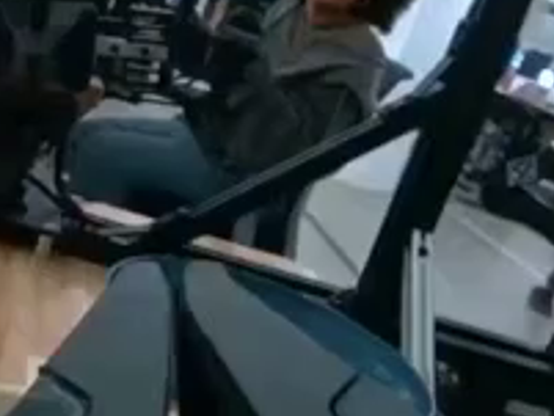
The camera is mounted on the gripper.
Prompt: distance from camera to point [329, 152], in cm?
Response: Around 80 cm.

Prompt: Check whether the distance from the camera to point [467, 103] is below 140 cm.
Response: Yep.

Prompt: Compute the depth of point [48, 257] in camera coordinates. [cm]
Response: Around 74 cm.

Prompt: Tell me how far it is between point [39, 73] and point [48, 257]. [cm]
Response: Around 16 cm.

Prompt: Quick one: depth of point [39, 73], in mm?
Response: Around 703 mm.

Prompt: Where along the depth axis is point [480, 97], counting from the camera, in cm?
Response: Around 81 cm.

